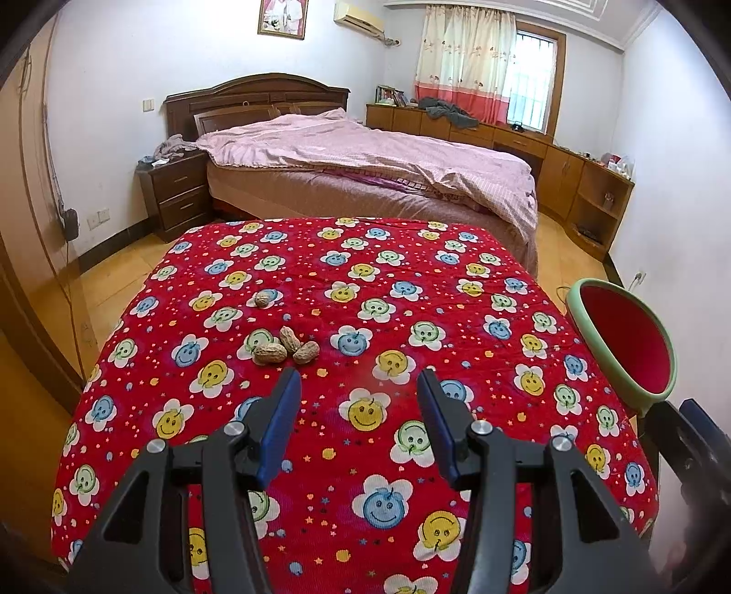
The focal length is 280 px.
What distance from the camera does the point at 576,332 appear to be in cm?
30.1

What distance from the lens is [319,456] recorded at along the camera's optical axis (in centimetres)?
17.3

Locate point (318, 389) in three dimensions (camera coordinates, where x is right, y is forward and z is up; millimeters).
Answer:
(-35, 217, -70)

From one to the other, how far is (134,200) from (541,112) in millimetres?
4061

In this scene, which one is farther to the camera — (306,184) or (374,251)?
(306,184)

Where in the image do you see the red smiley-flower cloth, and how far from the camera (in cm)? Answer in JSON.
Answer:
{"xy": [412, 291], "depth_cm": 32.6}

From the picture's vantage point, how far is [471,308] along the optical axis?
1.017ft

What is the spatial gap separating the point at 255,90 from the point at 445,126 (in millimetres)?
2076

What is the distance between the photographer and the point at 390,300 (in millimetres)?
310

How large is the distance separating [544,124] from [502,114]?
1.782 feet

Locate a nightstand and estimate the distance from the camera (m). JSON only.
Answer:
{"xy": [176, 196], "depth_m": 1.376}

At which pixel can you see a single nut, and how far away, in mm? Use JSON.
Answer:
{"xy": [262, 300], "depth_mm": 291}

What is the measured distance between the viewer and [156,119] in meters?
1.214

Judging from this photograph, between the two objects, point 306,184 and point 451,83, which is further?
point 451,83

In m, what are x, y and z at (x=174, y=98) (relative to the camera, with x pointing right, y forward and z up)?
(-1.300, 1.222, 1.412)

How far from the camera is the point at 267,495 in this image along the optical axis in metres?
0.145

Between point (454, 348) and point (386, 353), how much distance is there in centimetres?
6.8

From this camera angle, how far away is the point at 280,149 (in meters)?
1.257

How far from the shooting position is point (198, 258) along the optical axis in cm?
35.7

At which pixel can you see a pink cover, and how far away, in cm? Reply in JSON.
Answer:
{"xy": [366, 155], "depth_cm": 104.3}

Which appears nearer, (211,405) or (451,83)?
(211,405)
